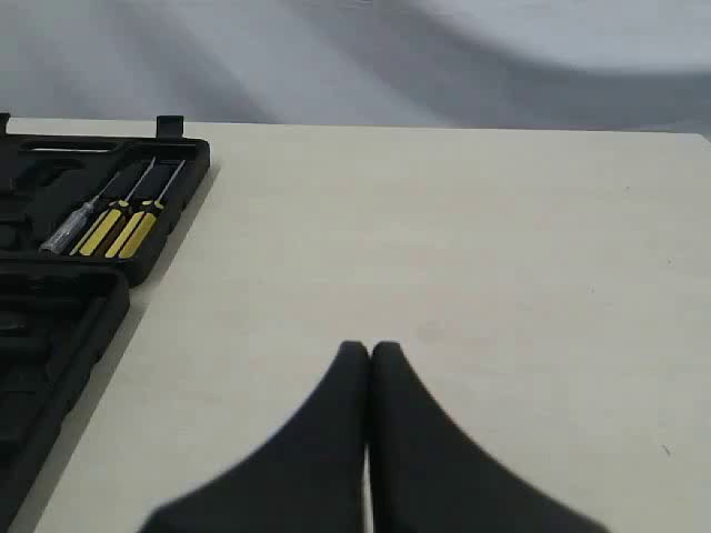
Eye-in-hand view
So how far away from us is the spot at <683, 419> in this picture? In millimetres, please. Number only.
318
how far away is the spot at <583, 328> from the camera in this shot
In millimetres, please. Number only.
381
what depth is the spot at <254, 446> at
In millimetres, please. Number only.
299
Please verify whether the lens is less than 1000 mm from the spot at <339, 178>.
yep
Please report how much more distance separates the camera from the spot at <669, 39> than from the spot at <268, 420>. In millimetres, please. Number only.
481
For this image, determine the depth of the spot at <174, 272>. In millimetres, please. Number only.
429
